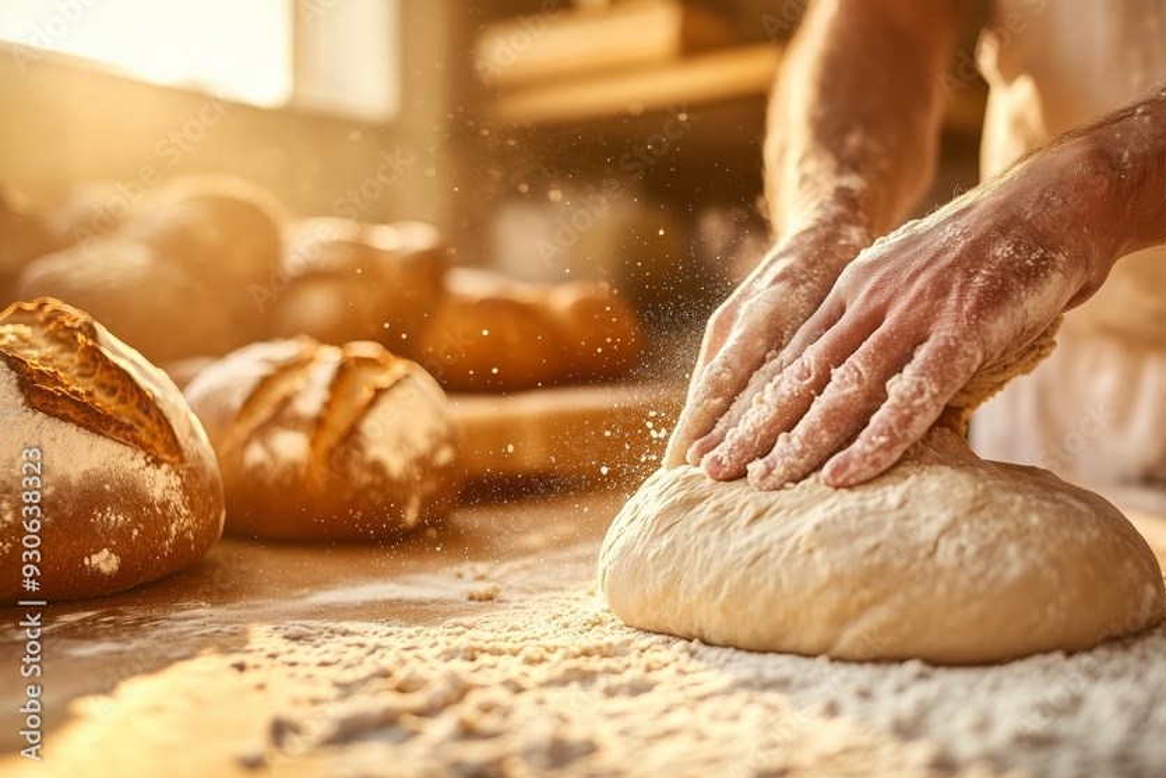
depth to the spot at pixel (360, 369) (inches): 32.1
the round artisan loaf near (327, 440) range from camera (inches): 30.2
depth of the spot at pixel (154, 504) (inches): 24.5
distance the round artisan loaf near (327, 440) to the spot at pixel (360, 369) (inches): 2.7
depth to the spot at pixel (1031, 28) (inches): 36.3
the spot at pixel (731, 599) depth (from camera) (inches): 20.0
